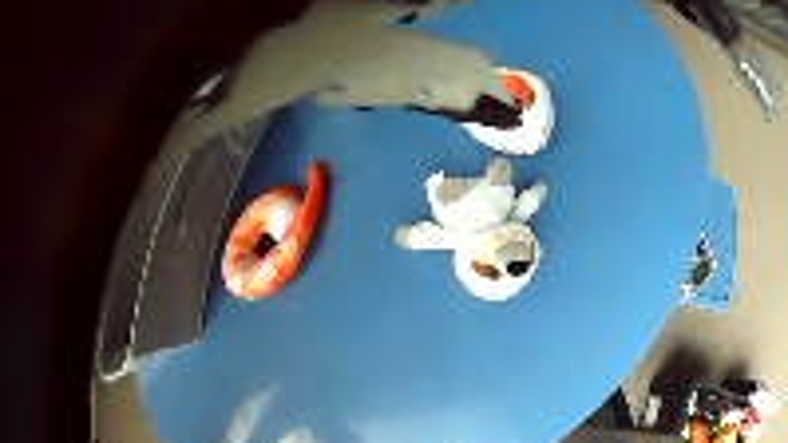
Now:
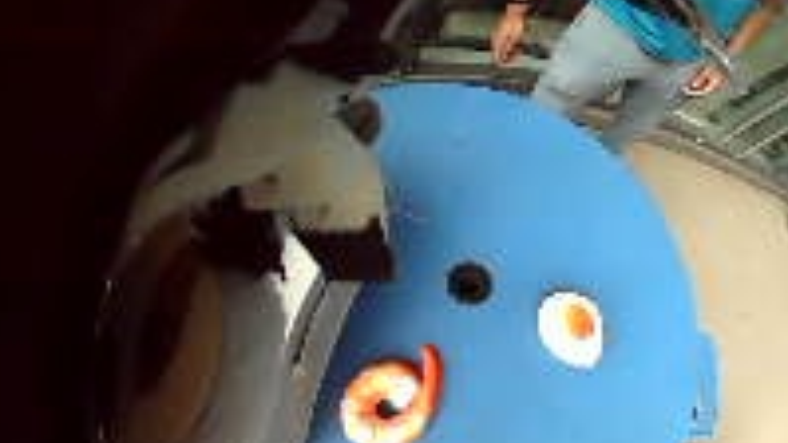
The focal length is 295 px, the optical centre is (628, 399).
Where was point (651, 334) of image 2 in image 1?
[635, 135]
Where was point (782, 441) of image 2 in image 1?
out of view
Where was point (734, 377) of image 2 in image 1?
[756, 253]
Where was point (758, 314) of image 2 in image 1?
[787, 189]
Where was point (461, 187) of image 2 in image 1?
out of view
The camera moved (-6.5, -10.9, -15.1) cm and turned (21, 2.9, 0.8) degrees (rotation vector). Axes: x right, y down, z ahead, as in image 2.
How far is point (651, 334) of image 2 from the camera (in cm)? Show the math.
Same point in image 1: (635, 135)
Lens distortion: too large to triangulate
Estimated depth ≈ 62.8 cm
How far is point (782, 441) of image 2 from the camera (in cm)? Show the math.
Same point in image 1: out of view, so can't triangulate
Estimated depth ≈ 240.5 cm
